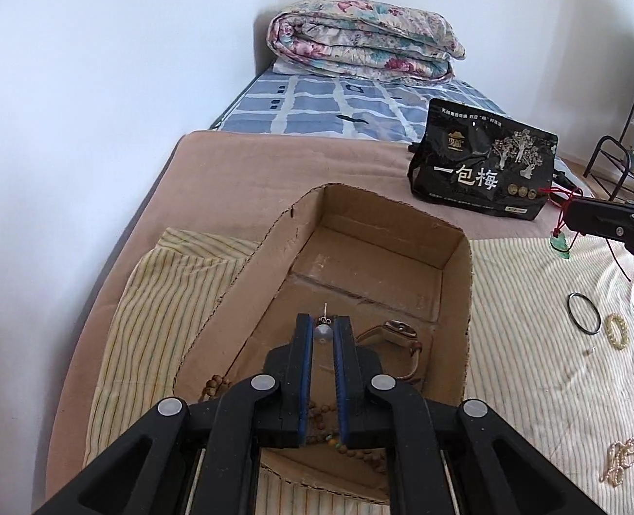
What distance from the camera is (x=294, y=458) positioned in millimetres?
181

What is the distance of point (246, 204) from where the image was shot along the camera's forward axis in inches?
14.94

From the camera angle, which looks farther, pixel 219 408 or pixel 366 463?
pixel 366 463

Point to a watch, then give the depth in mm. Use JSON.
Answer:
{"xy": [399, 332], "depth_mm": 237}

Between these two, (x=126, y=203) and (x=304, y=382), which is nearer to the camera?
(x=304, y=382)

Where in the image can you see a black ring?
[585,313]

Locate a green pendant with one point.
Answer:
[560,243]

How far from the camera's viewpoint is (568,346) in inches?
9.81

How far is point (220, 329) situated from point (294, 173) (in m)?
0.30

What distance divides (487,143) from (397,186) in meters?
0.16

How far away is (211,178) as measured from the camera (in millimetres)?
414

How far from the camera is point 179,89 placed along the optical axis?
429 mm

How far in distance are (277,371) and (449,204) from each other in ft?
1.32

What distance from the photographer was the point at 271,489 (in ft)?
0.55

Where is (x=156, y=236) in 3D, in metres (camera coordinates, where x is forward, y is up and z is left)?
(0.325, 0.024, 0.193)

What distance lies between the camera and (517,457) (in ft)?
0.15

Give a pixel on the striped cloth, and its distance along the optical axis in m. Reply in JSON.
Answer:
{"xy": [528, 359], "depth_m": 0.243}

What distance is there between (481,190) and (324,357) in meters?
0.34

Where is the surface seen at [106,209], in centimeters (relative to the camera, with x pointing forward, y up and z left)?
(29.7, 5.6, 25.7)

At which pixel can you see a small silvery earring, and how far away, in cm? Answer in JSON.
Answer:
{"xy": [324, 332], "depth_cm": 11.8}

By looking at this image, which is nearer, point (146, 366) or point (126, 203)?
point (146, 366)

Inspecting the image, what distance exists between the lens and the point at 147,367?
217mm

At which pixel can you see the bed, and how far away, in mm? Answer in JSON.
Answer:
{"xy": [270, 160], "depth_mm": 458}
